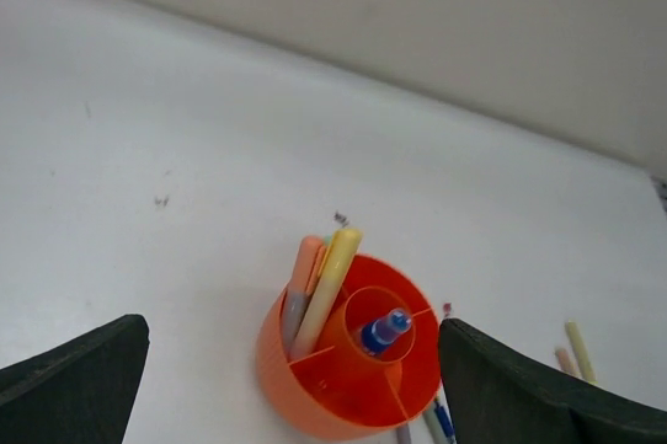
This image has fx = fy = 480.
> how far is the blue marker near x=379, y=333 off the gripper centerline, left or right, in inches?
Best guess: 2.2 inches to the right.
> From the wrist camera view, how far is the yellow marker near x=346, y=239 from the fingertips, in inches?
I'd put it at 8.3 inches.
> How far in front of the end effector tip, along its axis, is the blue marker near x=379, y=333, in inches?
Estimated 3.8 inches.
